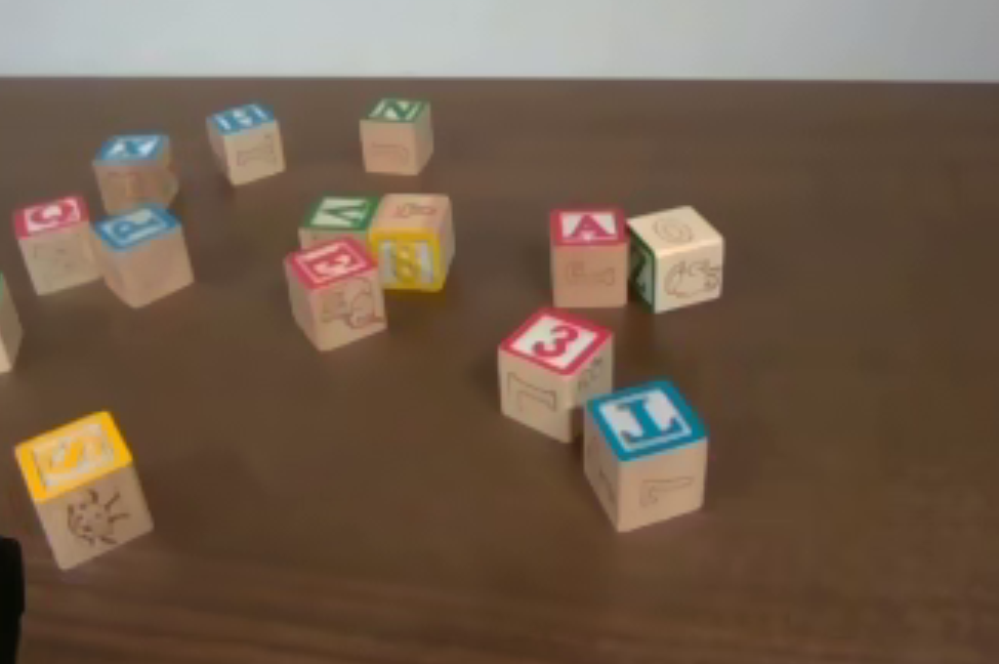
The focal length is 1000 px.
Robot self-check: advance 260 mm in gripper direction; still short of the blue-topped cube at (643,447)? Nope.
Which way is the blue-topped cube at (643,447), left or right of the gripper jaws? To line up with the blue-topped cube at (643,447), the gripper must shift right.
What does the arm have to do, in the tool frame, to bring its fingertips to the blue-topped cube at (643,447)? The fingertips will meet the blue-topped cube at (643,447) after a gripper-frame move of 46 mm to the right, 121 mm down and 171 mm forward.
